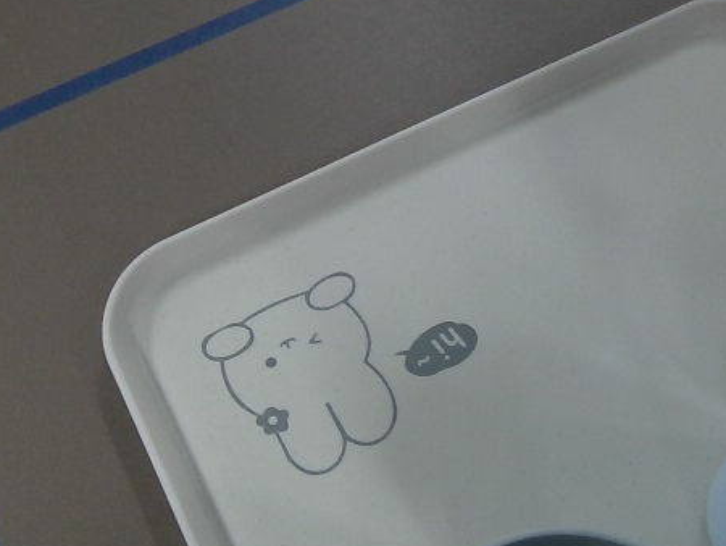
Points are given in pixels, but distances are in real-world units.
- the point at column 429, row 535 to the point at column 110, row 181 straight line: 7.1 inches.
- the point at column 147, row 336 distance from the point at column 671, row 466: 7.3 inches.
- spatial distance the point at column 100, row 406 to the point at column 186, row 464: 1.5 inches.
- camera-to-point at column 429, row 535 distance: 9.4 inches.
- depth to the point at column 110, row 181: 11.6 inches.
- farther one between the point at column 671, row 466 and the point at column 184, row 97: The point at column 184, row 97.
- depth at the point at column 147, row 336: 10.4 inches.
